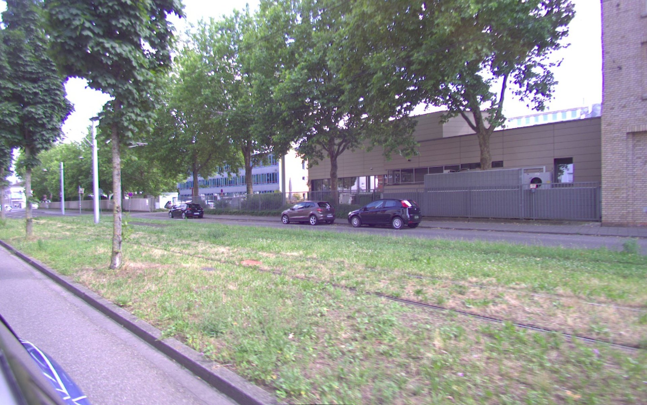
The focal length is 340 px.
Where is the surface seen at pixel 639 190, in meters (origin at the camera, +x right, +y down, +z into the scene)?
(13.22, -0.44, 13.87)

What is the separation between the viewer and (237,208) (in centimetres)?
3455

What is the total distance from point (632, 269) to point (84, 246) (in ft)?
46.7

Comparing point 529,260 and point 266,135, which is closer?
point 529,260

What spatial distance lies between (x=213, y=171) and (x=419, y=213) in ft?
111

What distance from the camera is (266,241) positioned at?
445 inches

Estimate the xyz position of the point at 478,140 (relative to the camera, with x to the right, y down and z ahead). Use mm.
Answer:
(9888, -3652, 20825)

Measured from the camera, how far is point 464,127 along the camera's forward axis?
26862 millimetres

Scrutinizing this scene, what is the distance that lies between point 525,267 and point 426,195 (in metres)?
13.7

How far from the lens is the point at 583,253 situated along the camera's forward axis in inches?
311

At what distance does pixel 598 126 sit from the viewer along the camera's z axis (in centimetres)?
1698

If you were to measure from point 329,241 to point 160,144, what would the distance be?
3812 centimetres

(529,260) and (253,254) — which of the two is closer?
(529,260)

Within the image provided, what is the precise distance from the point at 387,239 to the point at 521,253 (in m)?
4.09

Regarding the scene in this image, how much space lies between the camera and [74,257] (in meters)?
8.50

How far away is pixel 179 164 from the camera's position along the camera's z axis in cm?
4235

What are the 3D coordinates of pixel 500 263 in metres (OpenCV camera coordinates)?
(3.90, 1.28, 7.19)

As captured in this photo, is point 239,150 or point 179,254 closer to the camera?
point 179,254

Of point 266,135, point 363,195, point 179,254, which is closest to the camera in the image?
point 179,254

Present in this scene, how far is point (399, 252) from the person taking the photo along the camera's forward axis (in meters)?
8.51

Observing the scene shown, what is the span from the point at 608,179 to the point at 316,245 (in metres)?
13.3

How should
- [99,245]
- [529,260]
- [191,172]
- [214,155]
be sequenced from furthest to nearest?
[191,172] > [214,155] > [99,245] > [529,260]

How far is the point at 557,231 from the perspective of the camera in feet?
44.6
